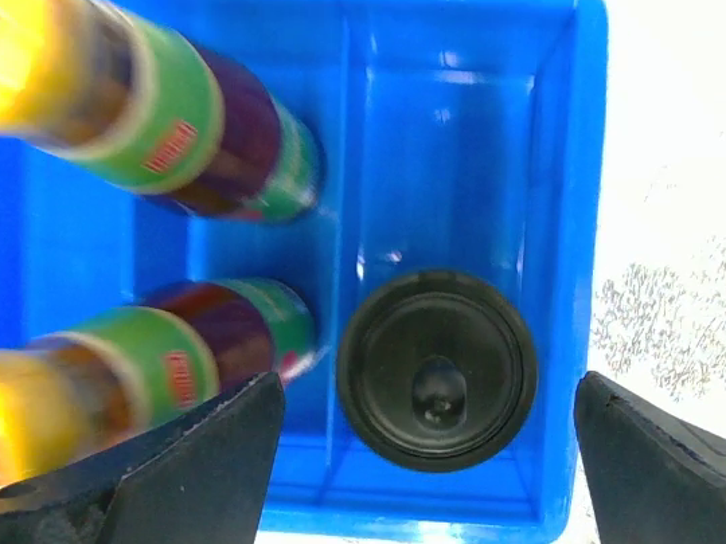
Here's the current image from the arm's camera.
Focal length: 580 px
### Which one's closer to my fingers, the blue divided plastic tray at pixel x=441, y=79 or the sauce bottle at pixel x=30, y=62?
sauce bottle

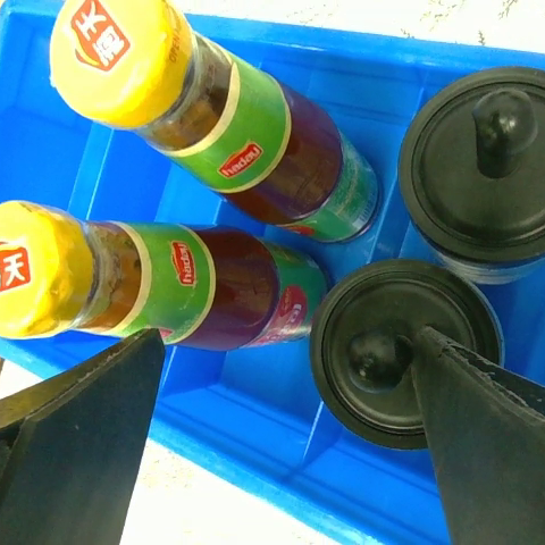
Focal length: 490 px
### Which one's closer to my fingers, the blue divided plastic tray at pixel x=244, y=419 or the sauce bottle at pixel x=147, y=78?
sauce bottle

